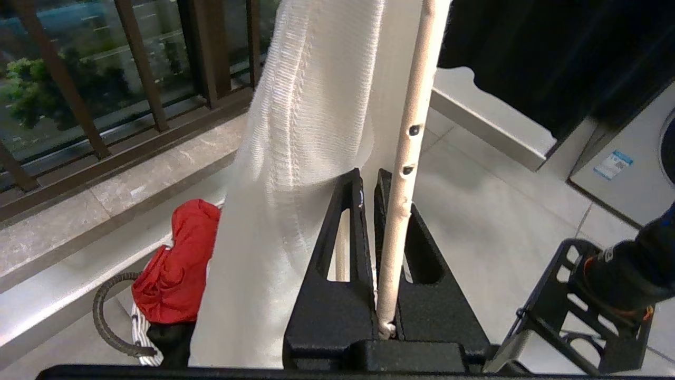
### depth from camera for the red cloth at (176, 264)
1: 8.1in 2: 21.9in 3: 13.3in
2

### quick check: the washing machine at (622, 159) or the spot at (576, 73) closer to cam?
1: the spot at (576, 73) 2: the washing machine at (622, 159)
1

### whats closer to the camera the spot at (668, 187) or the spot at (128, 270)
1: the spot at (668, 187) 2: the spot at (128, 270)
2

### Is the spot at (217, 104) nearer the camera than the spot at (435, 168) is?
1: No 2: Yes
2

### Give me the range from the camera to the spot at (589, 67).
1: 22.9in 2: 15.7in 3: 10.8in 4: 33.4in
1

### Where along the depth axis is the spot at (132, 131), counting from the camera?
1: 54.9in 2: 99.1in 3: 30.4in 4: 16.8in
3

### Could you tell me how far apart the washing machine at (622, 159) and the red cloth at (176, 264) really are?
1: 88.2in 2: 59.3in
2

